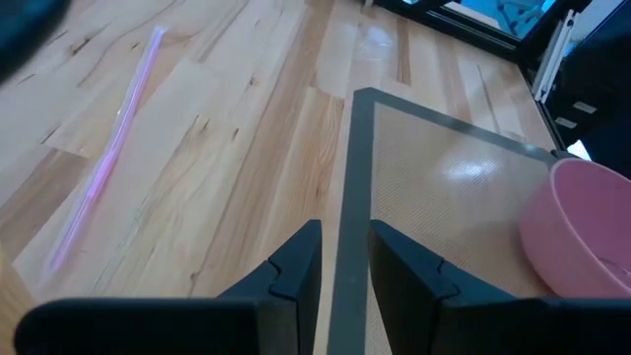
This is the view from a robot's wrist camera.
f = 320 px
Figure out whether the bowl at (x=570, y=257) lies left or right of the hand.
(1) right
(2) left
(1)
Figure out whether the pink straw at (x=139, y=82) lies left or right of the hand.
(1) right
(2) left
(2)
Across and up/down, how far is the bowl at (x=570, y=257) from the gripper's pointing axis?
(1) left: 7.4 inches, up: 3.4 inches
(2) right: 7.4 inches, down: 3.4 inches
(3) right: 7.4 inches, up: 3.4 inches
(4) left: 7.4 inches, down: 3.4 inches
(2)
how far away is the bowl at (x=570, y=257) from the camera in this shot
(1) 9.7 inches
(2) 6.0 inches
(1)
